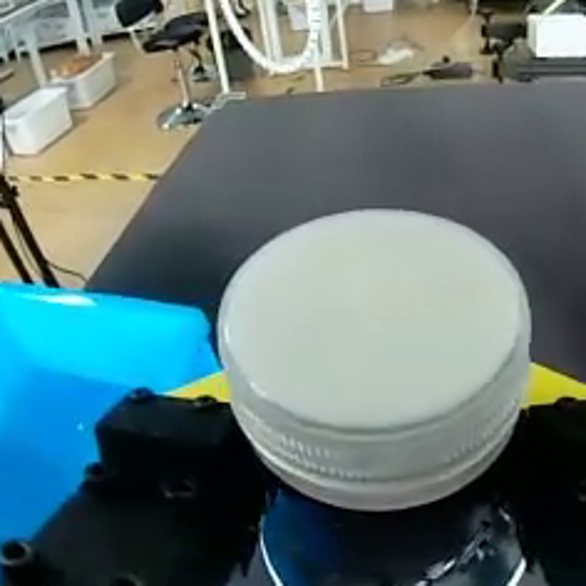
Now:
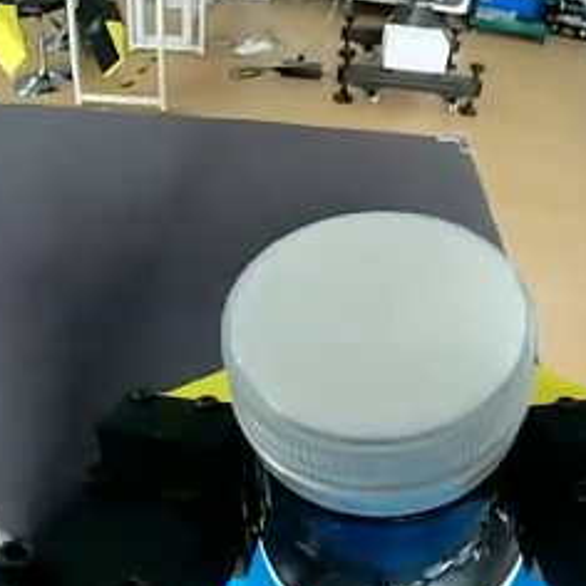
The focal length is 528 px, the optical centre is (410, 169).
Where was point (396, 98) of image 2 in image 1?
[551, 85]
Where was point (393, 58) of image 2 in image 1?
[543, 47]
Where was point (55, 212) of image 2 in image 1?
[433, 179]
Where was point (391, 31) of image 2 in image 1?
[535, 21]
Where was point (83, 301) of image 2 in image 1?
[534, 252]
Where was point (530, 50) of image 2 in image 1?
out of view
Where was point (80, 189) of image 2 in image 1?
[444, 156]
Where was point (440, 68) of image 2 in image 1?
out of view
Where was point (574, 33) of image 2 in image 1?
out of view
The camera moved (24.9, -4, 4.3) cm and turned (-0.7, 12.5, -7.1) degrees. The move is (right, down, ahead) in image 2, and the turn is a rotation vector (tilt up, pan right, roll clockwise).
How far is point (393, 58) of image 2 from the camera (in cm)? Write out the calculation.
Same point in image 1: (543, 47)
Lens distortion: too large to triangulate
Estimated depth ≈ 237.9 cm
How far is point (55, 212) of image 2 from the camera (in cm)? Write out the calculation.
Same point in image 1: (433, 179)
Lens distortion: too large to triangulate
Estimated depth ≈ 40.6 cm
